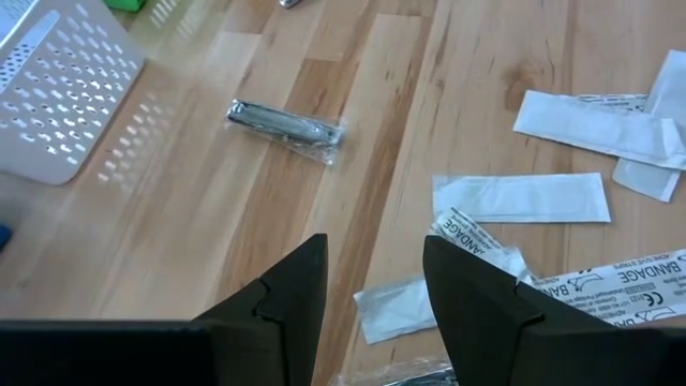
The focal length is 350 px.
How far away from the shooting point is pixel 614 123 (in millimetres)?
196

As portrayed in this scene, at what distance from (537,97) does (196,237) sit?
0.759ft

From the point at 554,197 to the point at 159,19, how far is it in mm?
345

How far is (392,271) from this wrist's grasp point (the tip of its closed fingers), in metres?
0.088

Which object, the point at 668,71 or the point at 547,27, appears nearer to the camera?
the point at 668,71

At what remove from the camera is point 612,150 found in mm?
193

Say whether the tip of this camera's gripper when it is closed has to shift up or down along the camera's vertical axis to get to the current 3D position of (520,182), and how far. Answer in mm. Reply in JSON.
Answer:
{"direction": "up", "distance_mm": 27}

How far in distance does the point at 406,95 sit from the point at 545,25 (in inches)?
4.23

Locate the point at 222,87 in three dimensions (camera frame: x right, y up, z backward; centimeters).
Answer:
(-9.4, 8.3, -26.6)

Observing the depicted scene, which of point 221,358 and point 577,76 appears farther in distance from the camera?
point 577,76

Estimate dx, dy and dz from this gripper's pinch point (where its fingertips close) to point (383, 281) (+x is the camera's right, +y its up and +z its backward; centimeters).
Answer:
(1.1, -2.8, -8.2)

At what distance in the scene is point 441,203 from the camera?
202mm

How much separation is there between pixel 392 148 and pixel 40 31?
0.735 feet

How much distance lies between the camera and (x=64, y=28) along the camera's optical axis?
0.716 ft

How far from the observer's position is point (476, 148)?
211 millimetres

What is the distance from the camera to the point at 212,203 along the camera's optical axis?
0.752 ft

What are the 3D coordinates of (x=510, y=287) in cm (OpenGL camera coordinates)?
(3.4, -1.9, -7.1)

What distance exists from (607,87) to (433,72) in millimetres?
105

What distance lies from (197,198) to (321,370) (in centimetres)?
13.4

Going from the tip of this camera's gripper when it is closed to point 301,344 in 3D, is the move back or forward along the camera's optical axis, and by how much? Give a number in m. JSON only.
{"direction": "back", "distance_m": 0.038}

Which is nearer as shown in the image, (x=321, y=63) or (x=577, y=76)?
(x=577, y=76)

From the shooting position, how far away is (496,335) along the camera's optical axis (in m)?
0.065

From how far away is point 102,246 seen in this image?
0.232m

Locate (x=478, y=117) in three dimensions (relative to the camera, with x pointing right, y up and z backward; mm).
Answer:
(84, 50, -218)

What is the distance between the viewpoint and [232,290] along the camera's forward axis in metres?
0.205

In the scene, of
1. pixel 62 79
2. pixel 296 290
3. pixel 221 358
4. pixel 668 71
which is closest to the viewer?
pixel 221 358

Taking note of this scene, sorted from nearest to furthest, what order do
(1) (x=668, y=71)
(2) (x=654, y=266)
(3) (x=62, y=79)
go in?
(2) (x=654, y=266) → (1) (x=668, y=71) → (3) (x=62, y=79)
